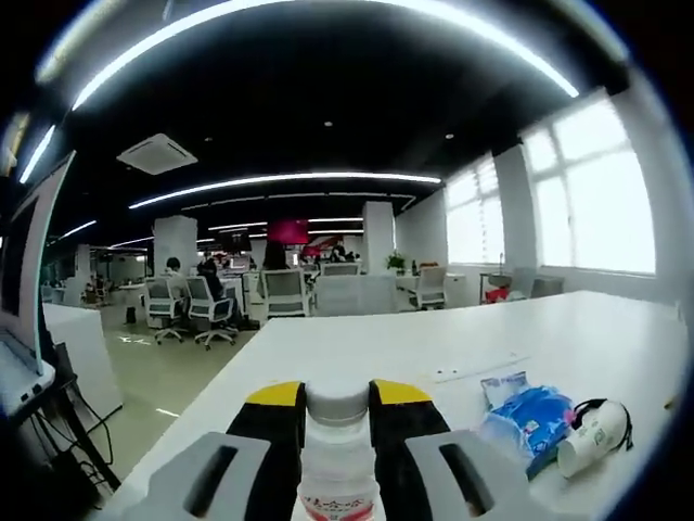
Query: I wonder if pixel x=399, y=416 is further away from the camera than pixel x=418, y=152.
Result: Nope
Query: i need the depth for pixel x=201, y=201
Use meters.
Result: Approximately 4.44 m.
Query: Pixel x=154, y=316 and pixel x=299, y=172: which of them is farther from the lens?
Result: Pixel x=299, y=172, I'd say.
Query: Please tell me the depth of pixel x=231, y=275 as seen from the camera. Use meters.
Result: 3.47 m from the camera.
Query: distance pixel x=399, y=416 and pixel x=154, y=316
Use meters.
Result: Roughly 3.69 m in a straight line.
